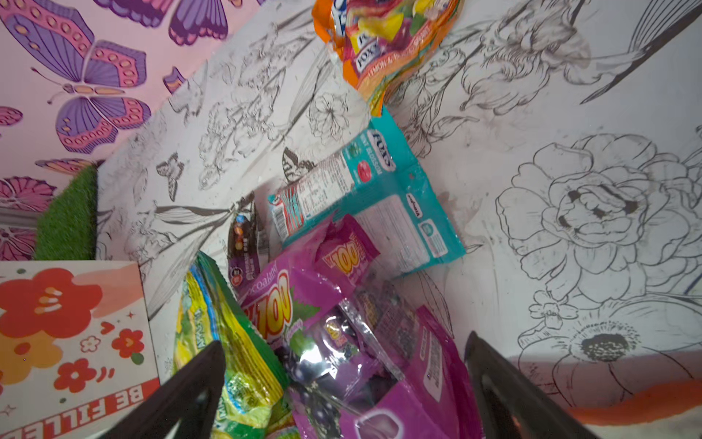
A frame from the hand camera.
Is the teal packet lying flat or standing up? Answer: The teal packet is lying flat.
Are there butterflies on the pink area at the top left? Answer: Yes, purple butterflies are printed on it.
What depth does the camera see the brown bar wrapper at (242,243) at? Answer: Roughly 27.7 centimetres from the viewpoint.
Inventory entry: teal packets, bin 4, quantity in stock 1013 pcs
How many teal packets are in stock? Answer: 1013 pcs
Tell me which of the purple grape bag at (361,341) and the teal packet at (379,197) is more distant from the lens. Answer: That's the teal packet.
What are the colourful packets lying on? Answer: A floral-patterned white surface
Say whether pixel (51,31) sits closer to the lens than pixel (517,230) does. Answer yes or no. Answer: No.
Give an estimate of the distance between the brown bar wrapper at (242,243) and pixel (633,109). Answer: ~34.6 centimetres
